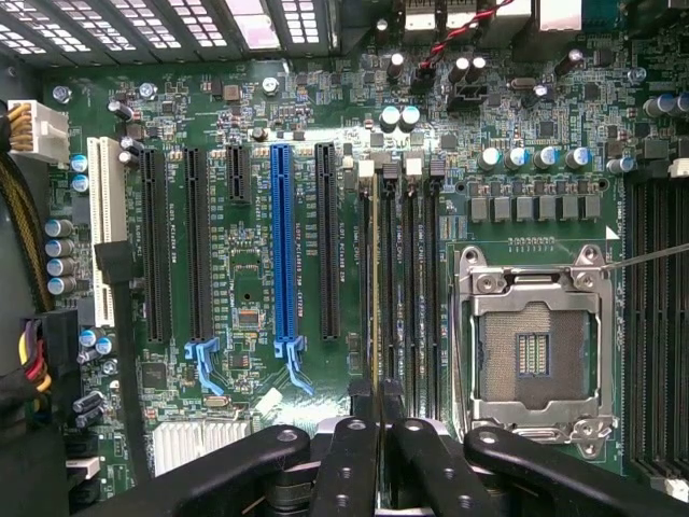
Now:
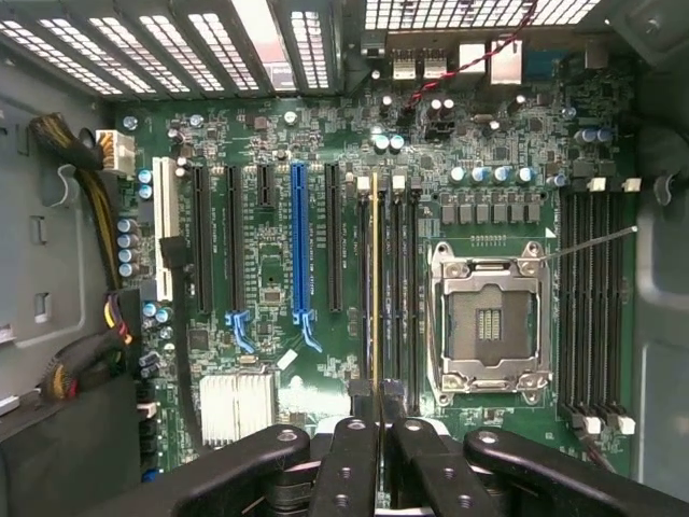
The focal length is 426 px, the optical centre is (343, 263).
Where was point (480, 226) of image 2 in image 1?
[520, 225]
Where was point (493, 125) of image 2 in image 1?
[539, 90]
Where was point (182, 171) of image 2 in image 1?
[127, 156]
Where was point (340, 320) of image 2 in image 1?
[337, 350]
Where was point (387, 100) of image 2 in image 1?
[397, 59]
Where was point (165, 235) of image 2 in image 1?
[105, 240]
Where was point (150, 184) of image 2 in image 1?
[86, 173]
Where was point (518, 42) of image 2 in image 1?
out of view
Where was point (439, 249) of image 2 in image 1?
[467, 255]
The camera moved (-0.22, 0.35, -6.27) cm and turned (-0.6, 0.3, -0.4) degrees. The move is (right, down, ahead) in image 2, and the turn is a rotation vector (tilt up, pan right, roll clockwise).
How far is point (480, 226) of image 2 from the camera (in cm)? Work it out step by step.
Match in image 1: (520, 225)
Lens distortion: small
Corrected for the turn = (520, 225) rotated by (0.6, -0.3, 0.4) degrees = (518, 222)
Disparity in x = 518 - 480 = 38 px
Pixels from centre = 518 - 343 = 175 px
Depth = (focal length · move right - pixels from centre · move ahead) / disparity = (426 · (-0.22) - 175 · (-6.27)) / 38 = (-93.72 - (-1097.25)) / 38 = 1003.53 / 38 = 26.4 cm
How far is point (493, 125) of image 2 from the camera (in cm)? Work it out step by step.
Match in image 1: (539, 90)
Lens distortion: small
Corrected for the turn = (539, 90) rotated by (0.6, -0.3, 0.4) degrees = (538, 87)
Disparity in x = 538 - 493 = 45 px
Pixels from centre = 538 - 343 = 195 px
Depth = (focal length · move right - pixels from centre · move ahead) / disparity = (426 · (-0.22) - 195 · (-6.27)) / 45 = (-93.72 - (-1222.65)) / 45 = 1128.93 / 45 = 25.1 cm
